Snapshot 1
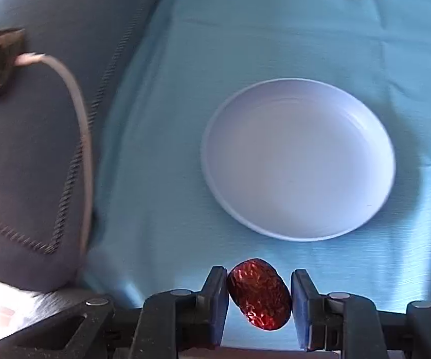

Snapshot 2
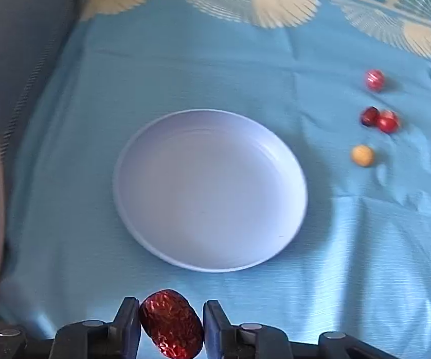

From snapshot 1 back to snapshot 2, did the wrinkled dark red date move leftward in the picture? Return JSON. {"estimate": "yes"}
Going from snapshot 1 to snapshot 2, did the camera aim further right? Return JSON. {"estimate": "yes"}
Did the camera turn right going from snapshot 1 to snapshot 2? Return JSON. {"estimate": "yes"}
